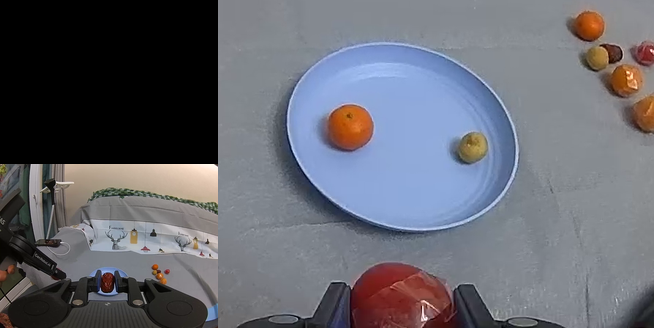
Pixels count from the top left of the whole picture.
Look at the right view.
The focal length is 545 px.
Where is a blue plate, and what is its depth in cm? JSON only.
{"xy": [422, 204], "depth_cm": 43.7}
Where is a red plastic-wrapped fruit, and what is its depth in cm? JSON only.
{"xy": [404, 325], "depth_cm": 12.7}
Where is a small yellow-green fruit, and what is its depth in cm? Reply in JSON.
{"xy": [471, 147], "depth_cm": 46.0}
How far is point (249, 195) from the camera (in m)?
0.406
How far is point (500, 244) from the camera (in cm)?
43.4
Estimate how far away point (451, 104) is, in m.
0.498
